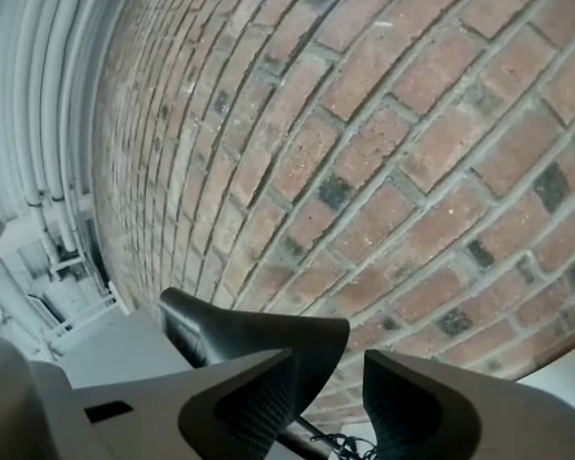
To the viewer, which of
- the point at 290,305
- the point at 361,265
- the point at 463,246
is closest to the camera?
the point at 463,246

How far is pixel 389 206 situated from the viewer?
0.198 meters

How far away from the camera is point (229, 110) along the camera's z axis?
11.39 inches

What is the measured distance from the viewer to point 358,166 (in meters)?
0.207

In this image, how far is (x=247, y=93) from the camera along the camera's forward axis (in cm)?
26.3

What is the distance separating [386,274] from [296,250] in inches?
5.24

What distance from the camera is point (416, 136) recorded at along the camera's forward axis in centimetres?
16.3

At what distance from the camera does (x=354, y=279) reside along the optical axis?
246mm

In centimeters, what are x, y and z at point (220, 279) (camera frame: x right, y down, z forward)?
(-15.1, 10.6, 42.7)

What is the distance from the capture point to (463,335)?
16.8 cm

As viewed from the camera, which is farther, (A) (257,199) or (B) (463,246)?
(A) (257,199)

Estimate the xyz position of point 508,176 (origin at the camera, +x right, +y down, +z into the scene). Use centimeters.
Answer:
(21.2, -6.3, 11.5)

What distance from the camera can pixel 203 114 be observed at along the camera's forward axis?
323 millimetres

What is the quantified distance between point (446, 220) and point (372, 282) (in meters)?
0.121

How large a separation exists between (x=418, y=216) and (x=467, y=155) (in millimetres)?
83

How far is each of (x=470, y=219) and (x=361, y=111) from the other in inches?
6.56

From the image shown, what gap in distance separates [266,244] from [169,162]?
1.000 feet

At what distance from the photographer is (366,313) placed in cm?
24.7

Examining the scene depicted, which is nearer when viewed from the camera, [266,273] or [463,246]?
[463,246]

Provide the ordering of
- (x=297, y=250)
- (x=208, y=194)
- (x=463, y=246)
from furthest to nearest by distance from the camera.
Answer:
(x=208, y=194) → (x=297, y=250) → (x=463, y=246)

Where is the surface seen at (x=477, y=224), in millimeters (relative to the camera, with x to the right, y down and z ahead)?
(195, -12, 144)

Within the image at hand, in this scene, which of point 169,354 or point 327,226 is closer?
point 327,226

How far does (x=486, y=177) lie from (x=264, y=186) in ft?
0.908
